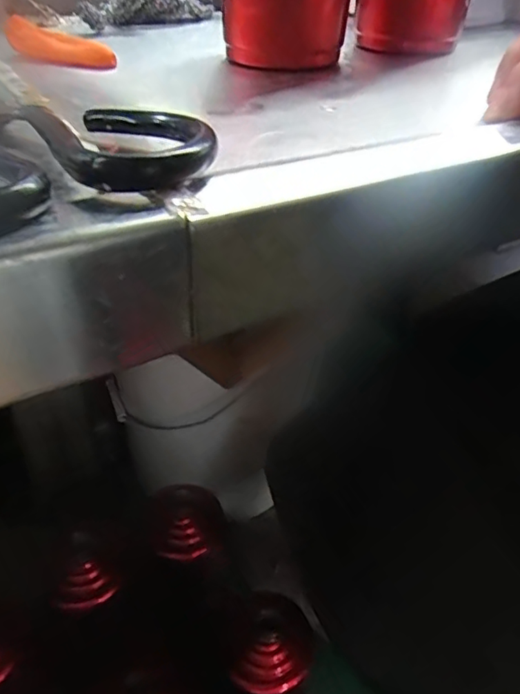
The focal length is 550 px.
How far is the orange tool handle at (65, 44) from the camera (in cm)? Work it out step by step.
Opposite edges: (3, 29), (117, 65)
True size ≈ 7.1 cm
Apparent size = √((117 - 3)² + (65 - 29)²) = 120 px
Distance from the camera = focal length · true size / apparent size = 550 · 7.1 / 120 = 32.5 cm
